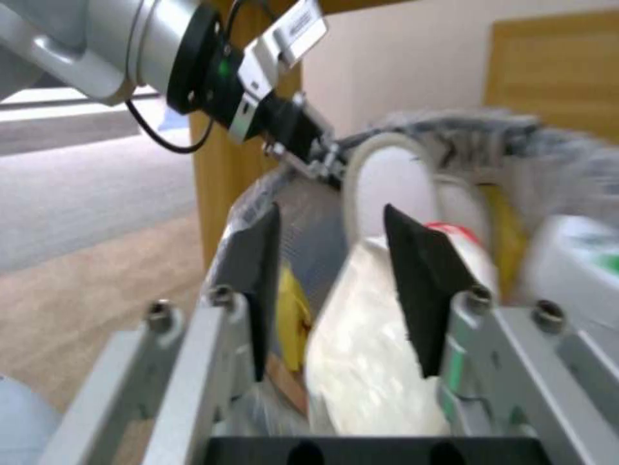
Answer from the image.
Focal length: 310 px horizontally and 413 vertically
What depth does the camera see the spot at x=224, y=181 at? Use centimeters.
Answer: The depth is 86.1 cm.
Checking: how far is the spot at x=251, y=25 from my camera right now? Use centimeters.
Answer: Estimated at 79.5 cm.
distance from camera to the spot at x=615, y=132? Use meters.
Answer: 0.271 m.
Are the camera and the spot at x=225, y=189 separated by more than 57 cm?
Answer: Yes
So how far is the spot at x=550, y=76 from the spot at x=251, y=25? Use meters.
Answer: Straight line: 0.691 m.
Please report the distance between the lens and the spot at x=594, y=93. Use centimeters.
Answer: Roughly 27.7 cm from the viewpoint.
